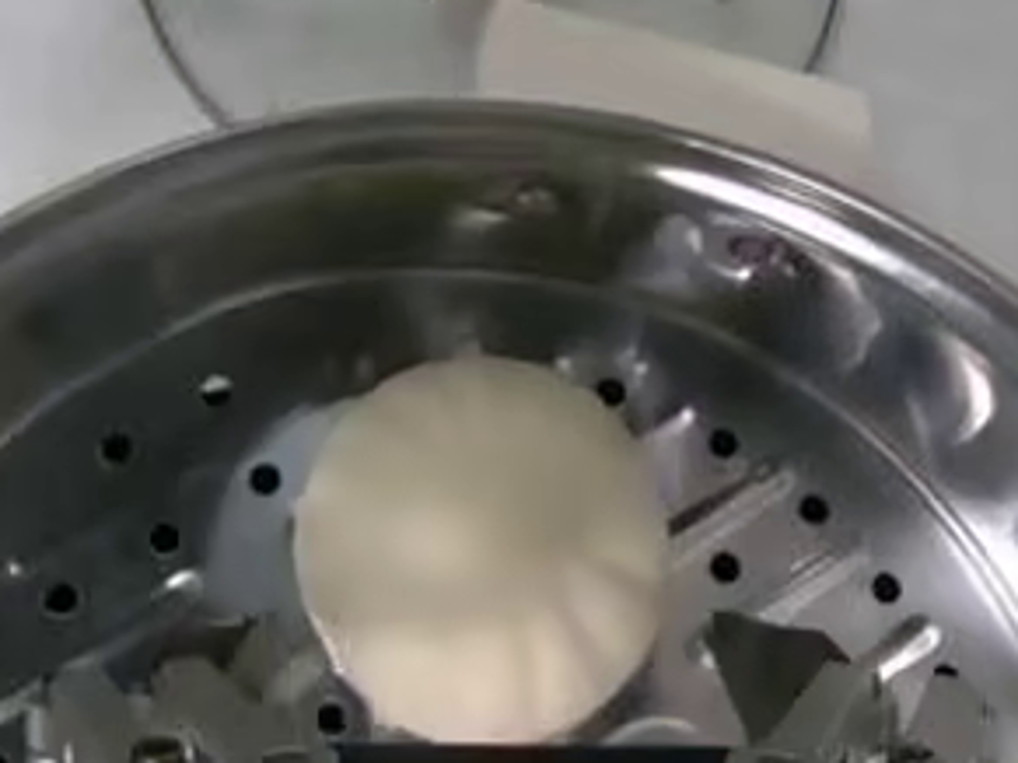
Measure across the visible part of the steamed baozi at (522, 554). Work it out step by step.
Actual span ≈ 7.6 cm
Edge pixels: (290, 524), (665, 574)
Span in pixels = √((665 − 290)² + (574 − 524)²) = 378 px
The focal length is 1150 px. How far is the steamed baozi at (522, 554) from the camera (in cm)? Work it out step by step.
Distance = focal length × actual span ÷ span in pixels = 1150 × 7.6 ÷ 378 = 23.1 cm
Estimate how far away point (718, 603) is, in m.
0.252
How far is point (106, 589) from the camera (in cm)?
24.9
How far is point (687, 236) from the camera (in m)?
0.226
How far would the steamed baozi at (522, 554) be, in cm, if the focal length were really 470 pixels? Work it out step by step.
Distance = focal length × actual span ÷ span in pixels = 470 × 7.6 ÷ 378 = 9.4 cm
